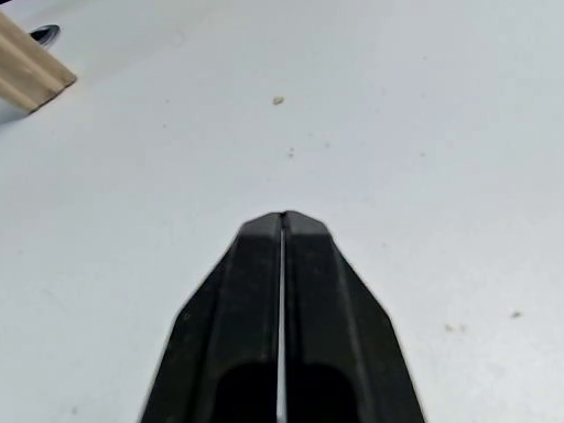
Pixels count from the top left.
Which sits further from the lens, the spot at 258,275 or the spot at 0,17?
[a] the spot at 258,275
[b] the spot at 0,17
b

Where along the depth axis is the spot at 362,147, counting from the camera?
[a] 8 inches
[b] 3 inches
[c] 12 inches
[d] 5 inches
d

Please report the distance between the lens and the spot at 486,410.
[a] 3 inches
[b] 6 inches
a

Along the viewing direction, how far away is the spot at 425,327?
[a] 3 inches
[b] 2 inches
a

